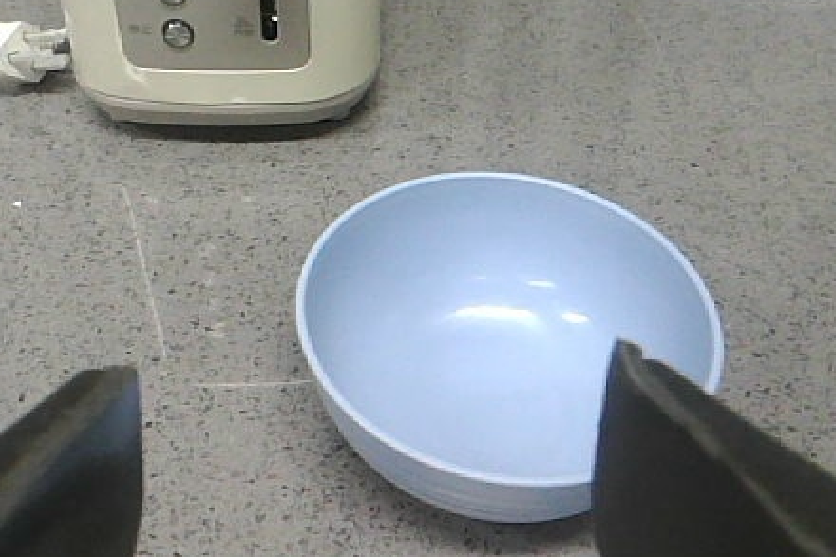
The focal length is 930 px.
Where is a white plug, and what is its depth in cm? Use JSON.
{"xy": [16, 50], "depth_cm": 47.4}
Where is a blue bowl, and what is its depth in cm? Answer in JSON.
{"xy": [468, 301], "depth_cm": 35.8}
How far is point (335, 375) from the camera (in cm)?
31.4
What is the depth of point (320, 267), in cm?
31.5
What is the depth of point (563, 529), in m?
0.299
